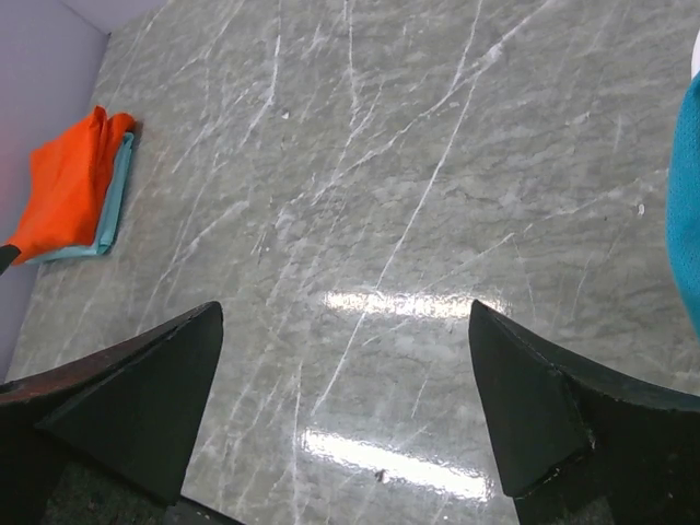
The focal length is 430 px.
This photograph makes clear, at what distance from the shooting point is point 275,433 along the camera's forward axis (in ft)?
1.268

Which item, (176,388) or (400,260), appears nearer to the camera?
(176,388)

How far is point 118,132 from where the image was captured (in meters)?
0.621

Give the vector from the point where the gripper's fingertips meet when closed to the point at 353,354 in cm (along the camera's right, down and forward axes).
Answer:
(0.1, 6.2, 21.6)

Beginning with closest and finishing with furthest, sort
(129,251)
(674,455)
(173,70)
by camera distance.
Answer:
(674,455) < (129,251) < (173,70)

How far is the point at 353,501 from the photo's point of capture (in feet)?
1.092

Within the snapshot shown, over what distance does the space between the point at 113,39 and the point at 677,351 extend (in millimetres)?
972

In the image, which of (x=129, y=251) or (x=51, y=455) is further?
(x=129, y=251)

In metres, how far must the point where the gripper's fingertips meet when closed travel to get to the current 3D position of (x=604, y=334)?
0.210

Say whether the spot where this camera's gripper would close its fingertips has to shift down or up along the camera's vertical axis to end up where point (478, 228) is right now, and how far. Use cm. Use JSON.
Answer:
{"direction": "up", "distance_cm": 4.4}

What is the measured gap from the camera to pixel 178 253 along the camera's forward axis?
0.525m

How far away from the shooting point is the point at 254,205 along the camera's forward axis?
0.477 metres

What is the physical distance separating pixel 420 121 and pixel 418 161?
4.0 cm

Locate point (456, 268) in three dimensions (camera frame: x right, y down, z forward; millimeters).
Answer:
(77, 6, 339)

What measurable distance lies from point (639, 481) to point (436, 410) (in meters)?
0.271

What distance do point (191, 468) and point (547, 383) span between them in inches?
17.25

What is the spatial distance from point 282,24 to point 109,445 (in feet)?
1.858

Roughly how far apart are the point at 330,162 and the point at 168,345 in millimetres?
350

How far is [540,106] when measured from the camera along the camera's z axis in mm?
338

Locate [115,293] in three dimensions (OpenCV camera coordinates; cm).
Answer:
(-32.8, 4.5, 57.5)

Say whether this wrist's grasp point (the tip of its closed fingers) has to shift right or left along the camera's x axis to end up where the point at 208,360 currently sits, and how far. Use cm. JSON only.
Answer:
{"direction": "left", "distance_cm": 4.2}

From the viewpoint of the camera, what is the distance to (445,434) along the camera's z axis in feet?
1.019

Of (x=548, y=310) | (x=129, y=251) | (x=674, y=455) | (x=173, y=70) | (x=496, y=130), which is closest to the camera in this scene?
(x=674, y=455)

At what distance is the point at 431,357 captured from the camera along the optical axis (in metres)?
0.331

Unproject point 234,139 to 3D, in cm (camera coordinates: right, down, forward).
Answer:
(-15.3, -14.9, 52.7)

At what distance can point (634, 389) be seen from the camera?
0.075 meters

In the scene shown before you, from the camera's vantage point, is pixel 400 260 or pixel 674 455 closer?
pixel 674 455
